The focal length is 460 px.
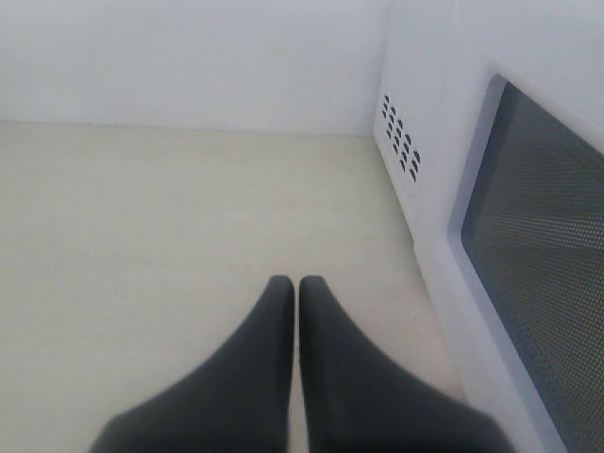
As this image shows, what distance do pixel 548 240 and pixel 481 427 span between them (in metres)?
0.232

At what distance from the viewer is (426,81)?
44.7 centimetres

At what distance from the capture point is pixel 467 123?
0.347 m

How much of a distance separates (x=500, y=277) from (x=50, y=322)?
13.08 inches

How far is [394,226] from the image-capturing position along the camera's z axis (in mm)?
506

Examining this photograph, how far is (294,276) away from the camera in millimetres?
427

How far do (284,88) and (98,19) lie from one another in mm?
251

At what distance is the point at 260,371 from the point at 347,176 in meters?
0.539

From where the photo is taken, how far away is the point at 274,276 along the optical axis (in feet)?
1.394

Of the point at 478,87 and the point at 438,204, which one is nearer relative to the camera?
the point at 478,87

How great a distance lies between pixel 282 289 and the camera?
10.4 centimetres

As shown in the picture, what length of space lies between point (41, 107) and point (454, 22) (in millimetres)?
558

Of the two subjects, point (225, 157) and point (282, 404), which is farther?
point (225, 157)

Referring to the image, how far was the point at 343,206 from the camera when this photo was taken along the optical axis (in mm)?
537

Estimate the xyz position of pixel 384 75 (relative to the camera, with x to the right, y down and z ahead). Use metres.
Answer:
(0.114, -0.177, 0.631)

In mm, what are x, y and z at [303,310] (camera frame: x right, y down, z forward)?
(1, 21, 95)

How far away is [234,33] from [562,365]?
530 mm

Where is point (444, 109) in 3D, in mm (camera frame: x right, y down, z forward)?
(121, -81, 389)

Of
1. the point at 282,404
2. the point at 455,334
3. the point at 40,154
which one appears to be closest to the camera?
the point at 282,404

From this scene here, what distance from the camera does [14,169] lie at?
0.568 m

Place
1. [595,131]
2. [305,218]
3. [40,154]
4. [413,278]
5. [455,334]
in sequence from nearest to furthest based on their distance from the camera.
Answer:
[595,131] → [455,334] → [413,278] → [305,218] → [40,154]

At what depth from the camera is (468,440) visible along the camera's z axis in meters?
0.049

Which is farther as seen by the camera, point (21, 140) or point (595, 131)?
point (21, 140)
